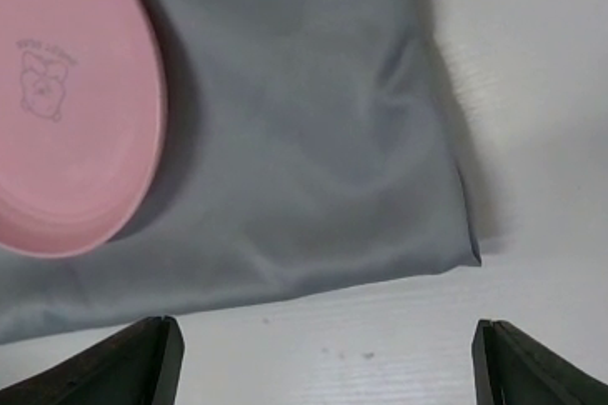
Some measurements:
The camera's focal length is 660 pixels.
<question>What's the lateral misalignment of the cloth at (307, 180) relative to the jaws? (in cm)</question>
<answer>Left: 1.8 cm.</answer>
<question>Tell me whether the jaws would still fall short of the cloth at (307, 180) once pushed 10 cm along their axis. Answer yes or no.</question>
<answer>Yes.</answer>
